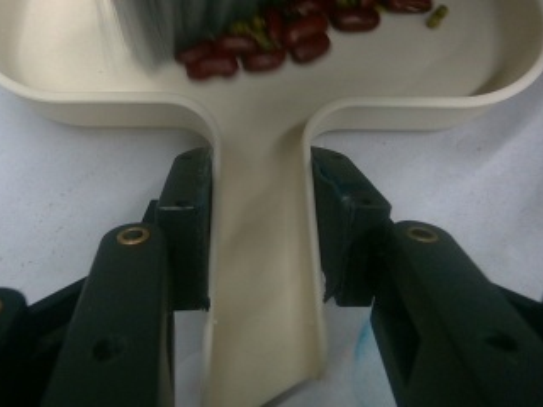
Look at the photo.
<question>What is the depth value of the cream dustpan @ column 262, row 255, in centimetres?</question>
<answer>9.8 cm</answer>
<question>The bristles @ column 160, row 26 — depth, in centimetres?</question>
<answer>11.0 cm</answer>
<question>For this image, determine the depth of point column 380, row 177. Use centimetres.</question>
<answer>11.9 cm</answer>
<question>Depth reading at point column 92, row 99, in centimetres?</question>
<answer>8.8 cm</answer>
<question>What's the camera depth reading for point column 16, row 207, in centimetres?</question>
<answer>10.8 cm</answer>
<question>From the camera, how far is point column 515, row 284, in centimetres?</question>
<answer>11.2 cm</answer>
